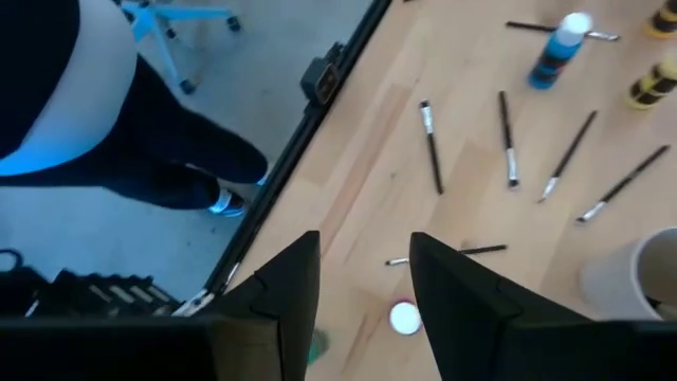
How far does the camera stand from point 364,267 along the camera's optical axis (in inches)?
16.66

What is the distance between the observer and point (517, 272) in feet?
1.28

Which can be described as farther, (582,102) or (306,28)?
(306,28)

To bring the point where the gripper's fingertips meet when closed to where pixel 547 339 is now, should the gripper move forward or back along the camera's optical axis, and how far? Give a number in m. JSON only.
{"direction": "back", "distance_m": 0.061}

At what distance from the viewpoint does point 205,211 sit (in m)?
1.42

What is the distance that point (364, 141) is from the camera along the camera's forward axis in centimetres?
47.3

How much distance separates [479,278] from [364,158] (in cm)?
39.7

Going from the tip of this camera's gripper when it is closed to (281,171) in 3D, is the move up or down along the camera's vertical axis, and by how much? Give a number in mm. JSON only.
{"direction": "up", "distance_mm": 41}

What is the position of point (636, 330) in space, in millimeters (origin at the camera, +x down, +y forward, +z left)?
(15, 36, -31)

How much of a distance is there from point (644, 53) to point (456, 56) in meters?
0.23

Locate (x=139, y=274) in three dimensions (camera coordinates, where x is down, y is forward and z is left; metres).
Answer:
(0.352, 1.394, 0.808)

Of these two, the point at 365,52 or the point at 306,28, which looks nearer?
the point at 365,52

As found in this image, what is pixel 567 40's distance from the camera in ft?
1.22

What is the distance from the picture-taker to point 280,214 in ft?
1.52

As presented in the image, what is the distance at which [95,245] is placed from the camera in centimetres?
147.0

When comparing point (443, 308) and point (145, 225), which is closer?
point (443, 308)

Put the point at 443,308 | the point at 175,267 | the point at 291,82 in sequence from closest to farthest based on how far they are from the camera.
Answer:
the point at 443,308
the point at 175,267
the point at 291,82

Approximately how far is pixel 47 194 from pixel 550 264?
6.594 ft

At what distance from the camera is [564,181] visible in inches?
16.19

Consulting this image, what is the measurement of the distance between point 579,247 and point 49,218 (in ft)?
6.47

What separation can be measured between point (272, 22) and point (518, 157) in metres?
1.55

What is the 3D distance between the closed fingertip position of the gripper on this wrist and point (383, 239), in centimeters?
32.7

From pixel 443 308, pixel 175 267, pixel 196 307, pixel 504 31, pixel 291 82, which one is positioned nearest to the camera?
pixel 443 308

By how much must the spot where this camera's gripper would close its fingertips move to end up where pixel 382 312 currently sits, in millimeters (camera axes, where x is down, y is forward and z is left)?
(128, 295, -43)

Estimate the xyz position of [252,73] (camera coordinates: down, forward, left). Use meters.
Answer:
(-0.534, 1.594, 0.393)

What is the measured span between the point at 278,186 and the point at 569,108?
0.39 metres

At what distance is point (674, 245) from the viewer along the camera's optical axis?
292 millimetres
